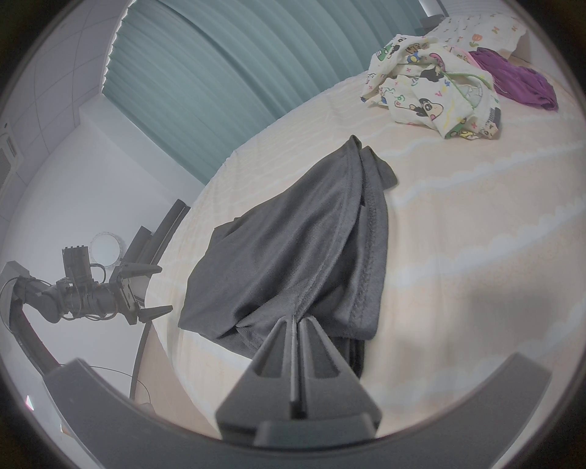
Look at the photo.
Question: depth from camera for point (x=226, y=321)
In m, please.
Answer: 0.146 metres

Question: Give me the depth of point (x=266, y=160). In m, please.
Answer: 0.470 metres

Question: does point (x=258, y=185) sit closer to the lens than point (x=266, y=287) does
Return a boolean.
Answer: False

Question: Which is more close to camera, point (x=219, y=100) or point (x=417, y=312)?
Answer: Point (x=417, y=312)

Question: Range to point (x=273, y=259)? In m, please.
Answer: 0.146 metres

